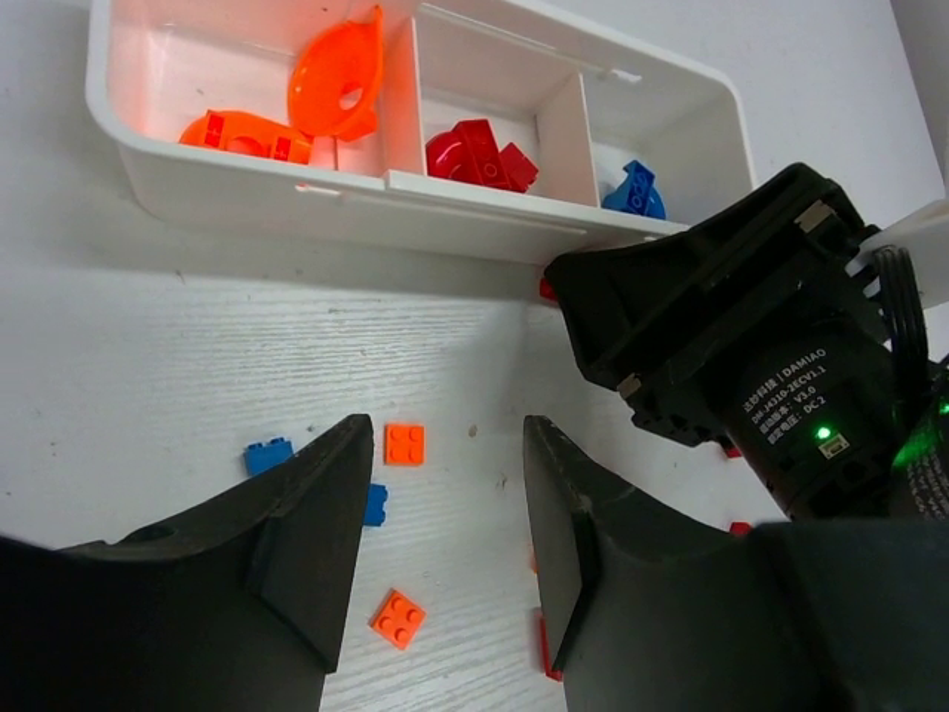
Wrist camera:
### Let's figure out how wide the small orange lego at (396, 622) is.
17 mm.

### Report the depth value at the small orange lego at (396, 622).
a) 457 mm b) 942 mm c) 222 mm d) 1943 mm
c)

